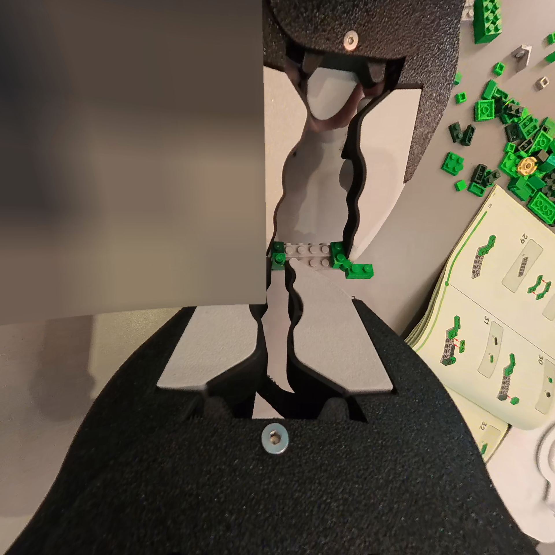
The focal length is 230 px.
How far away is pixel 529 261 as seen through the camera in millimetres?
241

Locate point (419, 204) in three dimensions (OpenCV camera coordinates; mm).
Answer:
(134, -69, 220)

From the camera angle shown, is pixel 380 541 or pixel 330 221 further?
pixel 330 221

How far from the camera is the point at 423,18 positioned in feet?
0.304

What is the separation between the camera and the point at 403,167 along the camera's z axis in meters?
0.121

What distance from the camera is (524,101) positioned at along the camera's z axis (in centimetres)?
22.1

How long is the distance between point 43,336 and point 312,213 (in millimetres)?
247

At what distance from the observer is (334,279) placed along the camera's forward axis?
0.218 meters

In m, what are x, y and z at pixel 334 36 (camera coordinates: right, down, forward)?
(0.023, -0.097, 0.094)

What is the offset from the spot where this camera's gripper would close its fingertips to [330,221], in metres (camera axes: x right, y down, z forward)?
(0.048, -0.041, 0.068)

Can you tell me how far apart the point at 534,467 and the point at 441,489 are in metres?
0.398

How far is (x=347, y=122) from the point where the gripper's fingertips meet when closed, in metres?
0.105

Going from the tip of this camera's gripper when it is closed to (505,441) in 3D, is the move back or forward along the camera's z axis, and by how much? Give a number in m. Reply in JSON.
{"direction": "forward", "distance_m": 0.118}

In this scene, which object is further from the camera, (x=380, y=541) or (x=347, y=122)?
(x=347, y=122)

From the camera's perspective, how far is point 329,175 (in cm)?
20.6

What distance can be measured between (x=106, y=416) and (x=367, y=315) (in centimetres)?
8.4

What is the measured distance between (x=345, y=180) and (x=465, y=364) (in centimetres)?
20.4

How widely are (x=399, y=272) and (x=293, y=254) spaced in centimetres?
13.0

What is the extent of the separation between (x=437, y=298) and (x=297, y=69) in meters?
0.211

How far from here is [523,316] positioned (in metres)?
0.245

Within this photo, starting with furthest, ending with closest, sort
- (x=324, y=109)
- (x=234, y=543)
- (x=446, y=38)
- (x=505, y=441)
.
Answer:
(x=505, y=441)
(x=324, y=109)
(x=446, y=38)
(x=234, y=543)

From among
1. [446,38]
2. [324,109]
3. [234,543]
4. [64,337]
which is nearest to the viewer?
[234,543]

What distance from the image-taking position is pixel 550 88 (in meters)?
0.222

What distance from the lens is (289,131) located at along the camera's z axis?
4.35 inches

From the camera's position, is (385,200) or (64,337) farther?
(64,337)

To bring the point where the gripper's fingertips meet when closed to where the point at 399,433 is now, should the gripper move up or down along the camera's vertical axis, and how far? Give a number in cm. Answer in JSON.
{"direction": "down", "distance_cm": 4.6}

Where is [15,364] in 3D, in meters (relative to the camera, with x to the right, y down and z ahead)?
(-0.214, 0.071, 0.190)
